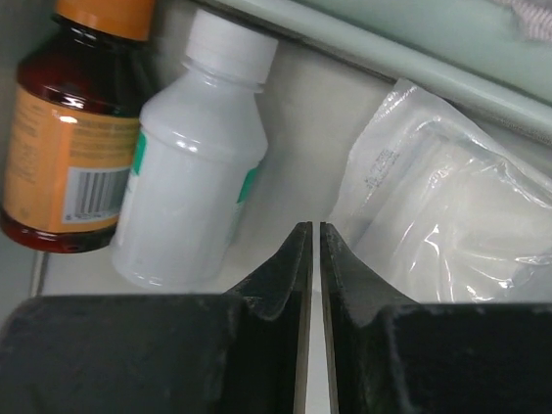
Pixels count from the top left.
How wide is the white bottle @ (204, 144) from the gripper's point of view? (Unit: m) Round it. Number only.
0.04
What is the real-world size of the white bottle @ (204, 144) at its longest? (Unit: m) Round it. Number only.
0.10
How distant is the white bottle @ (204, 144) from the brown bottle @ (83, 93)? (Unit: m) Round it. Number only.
0.04
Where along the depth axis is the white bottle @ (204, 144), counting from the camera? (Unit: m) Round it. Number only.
0.12
